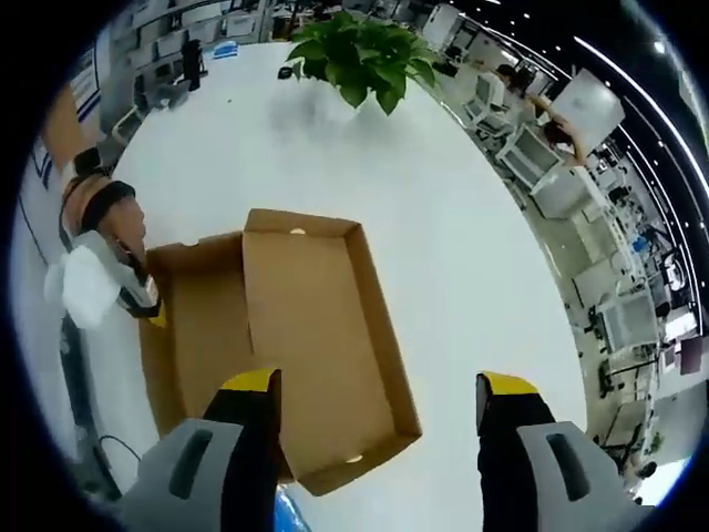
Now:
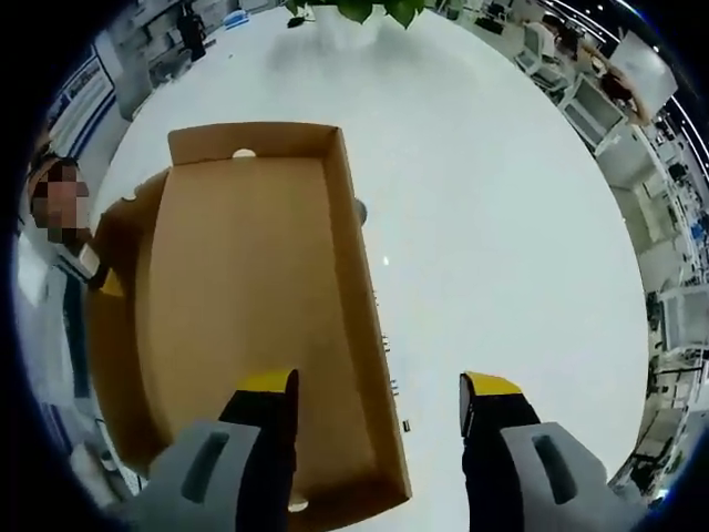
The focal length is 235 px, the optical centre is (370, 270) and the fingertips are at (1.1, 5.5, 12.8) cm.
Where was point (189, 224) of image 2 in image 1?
[271, 280]
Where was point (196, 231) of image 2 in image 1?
[277, 285]
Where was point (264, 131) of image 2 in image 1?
[315, 216]
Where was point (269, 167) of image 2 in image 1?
[313, 242]
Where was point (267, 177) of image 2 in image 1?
[312, 249]
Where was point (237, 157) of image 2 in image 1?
[293, 233]
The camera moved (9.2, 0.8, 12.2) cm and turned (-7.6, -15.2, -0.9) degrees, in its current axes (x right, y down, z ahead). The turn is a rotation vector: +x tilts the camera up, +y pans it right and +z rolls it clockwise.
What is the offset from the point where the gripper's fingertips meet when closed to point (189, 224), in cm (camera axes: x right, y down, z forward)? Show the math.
Match in image 1: (271, 280)
Lens distortion: too large to triangulate
Estimated depth ≈ 13.7 cm
Right of the camera ≈ -13.7 cm
Down from the camera ≈ -3.5 cm
From the fingertips = (right, down, depth) - fingertips = (-13.7, -3.5, 13.7) - (1.1, 5.5, 12.8) = (-14.8, -9.0, 0.9) cm
Between the fingers? no
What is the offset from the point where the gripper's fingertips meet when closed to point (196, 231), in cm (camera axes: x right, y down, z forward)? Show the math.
Match in image 1: (277, 285)
Lens distortion: too large to triangulate
Estimated depth ≈ 13.8 cm
Right of the camera ≈ -13.0 cm
Down from the camera ≈ -2.9 cm
From the fingertips = (right, down, depth) - fingertips = (-13.0, -2.9, 13.8) - (1.1, 5.5, 12.8) = (-14.1, -8.4, 1.0) cm
Between the fingers? no
